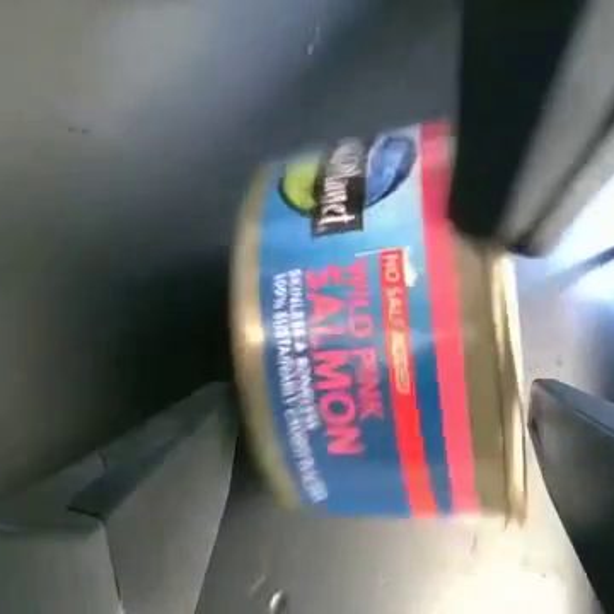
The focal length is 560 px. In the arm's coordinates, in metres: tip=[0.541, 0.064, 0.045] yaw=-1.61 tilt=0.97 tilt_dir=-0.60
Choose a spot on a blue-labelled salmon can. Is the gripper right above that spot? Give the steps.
Blue-labelled salmon can: pixel (369, 324)
Going straight down, the gripper lands at: (271, 437)
Offset right in the image ≈ -0.022 m, ignoring height (the point only appears right of the landing spot because of the viewpoint)
Offset up in the image ≈ 0.005 m
Image right, in the arm's axes = (cos(yaw), sin(yaw)) = (cos(-1.61), sin(-1.61)) = (-0.039, -0.999)
Image up, in the arm's axes = (-sin(yaw), cos(yaw)) = (0.999, -0.039)
Move = offset right × image right + offset up × image up = -0.022 × (-0.039, -0.999) + 0.005 × (0.999, -0.039) = (0.006, 0.022) m
Goal = tip + move = (0.541, 0.064) + (0.006, 0.022) = (0.547, 0.086) m
Length of the move = √(0.006² + 0.022²) = 0.023 m
Lined up (within 0.02 m)? 0.023 ≥ 0.02, so no
